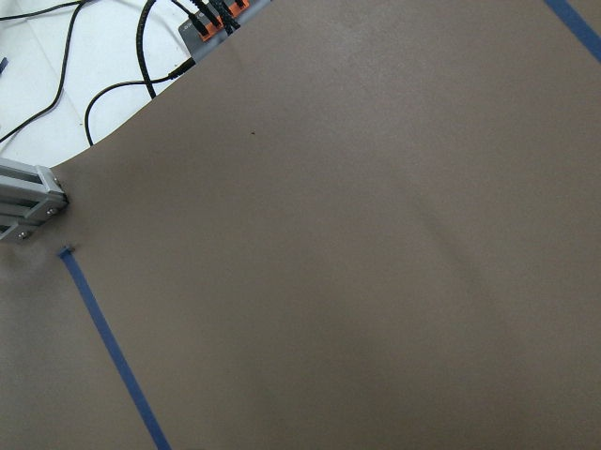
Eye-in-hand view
The surface at 551,40 lies at roughly 11 inches from the camera.
Looking through the camera, the surface at 484,348 is about 11 inches away.
The distance from the camera to the surface at 406,17 is 12 inches.
Seen from the camera, the surface at 412,418 lies at a depth of 11 inches.
From the lens, the surface at 169,173 is about 14 inches away.
The scene depth at the surface at 198,337 is 13 inches.
The estimated depth of the surface at 468,179 from the camera is 11 inches.
